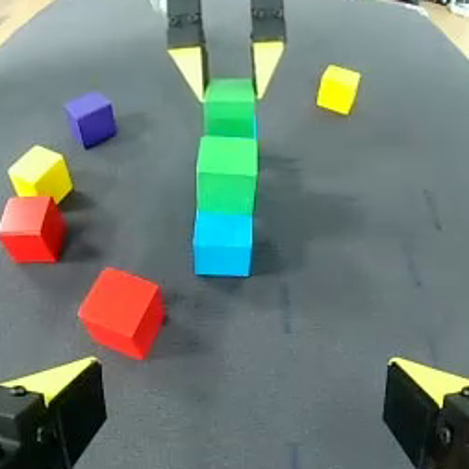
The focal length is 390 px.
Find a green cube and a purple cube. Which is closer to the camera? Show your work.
Green cube: pixel (228, 162), depth ~ 19.2 cm
Purple cube: pixel (91, 115), depth ~ 26.8 cm
Comparison: 19.2 < 26.8
Closer to the camera: green cube
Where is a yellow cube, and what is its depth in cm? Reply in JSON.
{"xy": [38, 175], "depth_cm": 21.8}
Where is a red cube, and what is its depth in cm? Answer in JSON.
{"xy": [30, 230], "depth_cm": 19.1}
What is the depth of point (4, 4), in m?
2.624
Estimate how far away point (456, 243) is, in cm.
24.9
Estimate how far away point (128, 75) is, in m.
0.360
